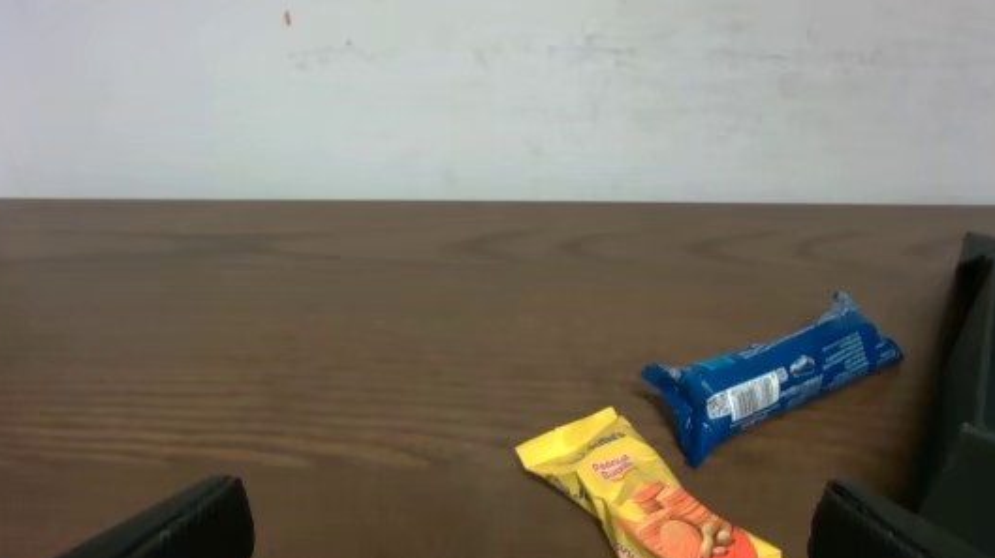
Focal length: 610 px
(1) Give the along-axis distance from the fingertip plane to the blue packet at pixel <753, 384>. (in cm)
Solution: 19.4 centimetres in the pointing direction.
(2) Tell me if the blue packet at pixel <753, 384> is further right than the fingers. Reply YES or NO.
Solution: YES
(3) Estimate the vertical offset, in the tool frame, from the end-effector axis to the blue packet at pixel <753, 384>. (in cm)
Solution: Go 10.9 centimetres down.
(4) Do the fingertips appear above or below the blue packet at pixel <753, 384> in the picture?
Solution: In the picture, the fingertips are below the blue packet at pixel <753, 384>.
